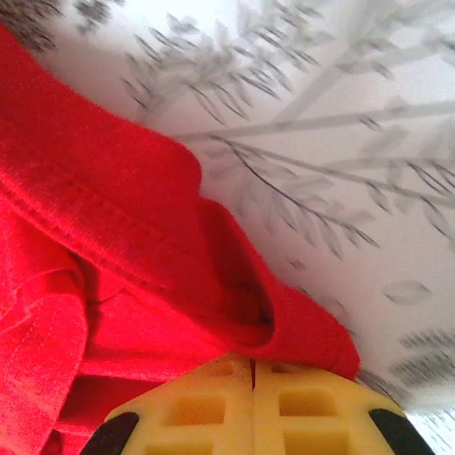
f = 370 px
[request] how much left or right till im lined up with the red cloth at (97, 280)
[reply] 0.042 metres to the left
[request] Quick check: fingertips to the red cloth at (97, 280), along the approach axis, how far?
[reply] about 0.015 metres
